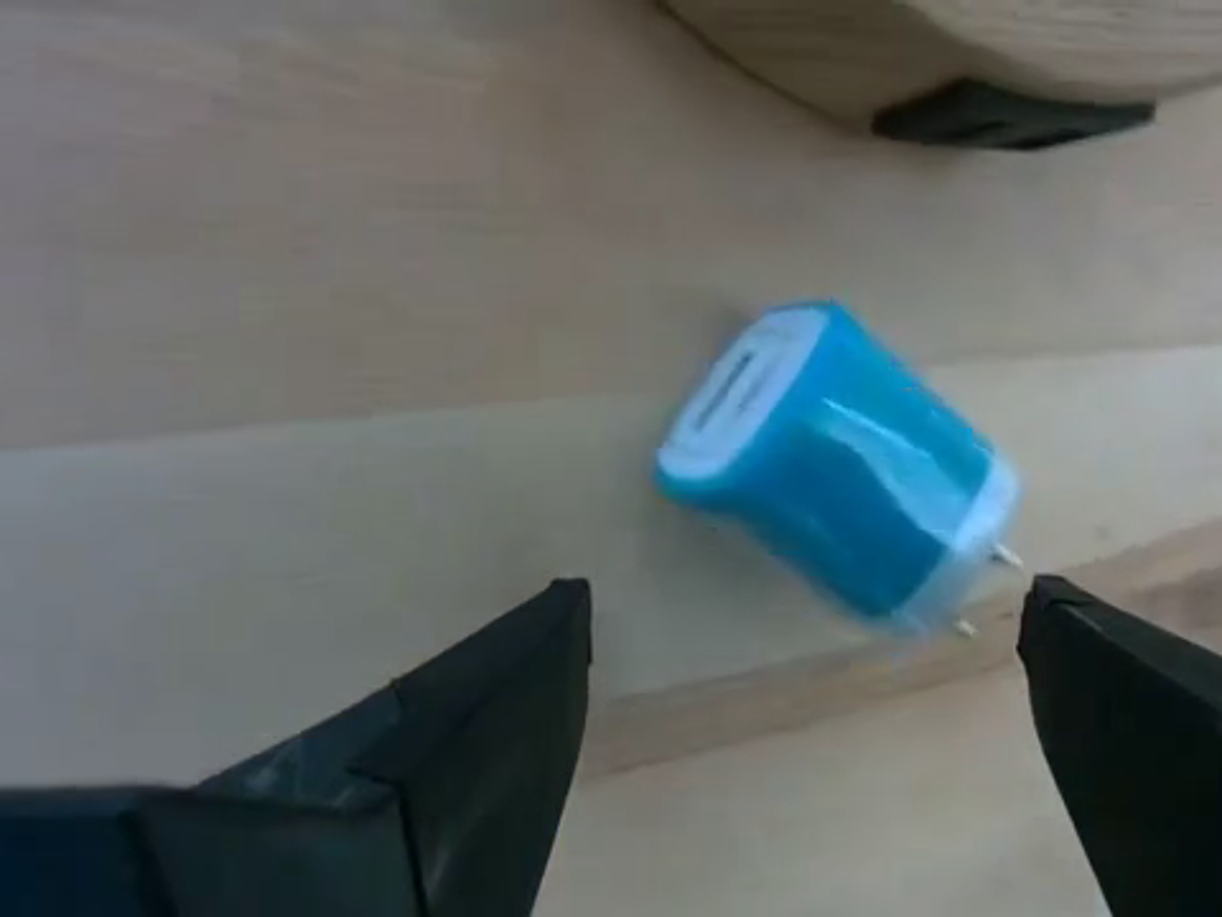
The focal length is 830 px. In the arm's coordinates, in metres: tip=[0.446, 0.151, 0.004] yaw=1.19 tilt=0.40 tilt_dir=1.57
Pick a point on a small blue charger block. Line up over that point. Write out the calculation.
Small blue charger block: pixel (821, 449)
Going straight down, the gripper lands at: (770, 578)
Gap right in the picture ≈ -0.005 m, after correcting for the viewing angle (in raw pixels, the point is right of the landing spot)
Gap up in the picture ≈ 0.024 m
Picture right, in the arm's axes = (cos(yaw), sin(yaw)) = (cos(1.19), sin(1.19)) = (0.372, 0.928)
Picture up, in the arm's axes = (-sin(yaw), cos(yaw)) = (-0.928, 0.372)
Move = gap right × picture right + gap up × picture up = -0.005 × (0.372, 0.928) + 0.024 × (-0.928, 0.372) = (-0.024, 0.004) m
Goal = tip + move = (0.446, 0.151) + (-0.024, 0.004) = (0.422, 0.155) m
Distance to move = √((-0.024)² + 0.004²) = 0.024 m
Lined up before moving (within 0.02 m)? 0.024 ≥ 0.02, so no
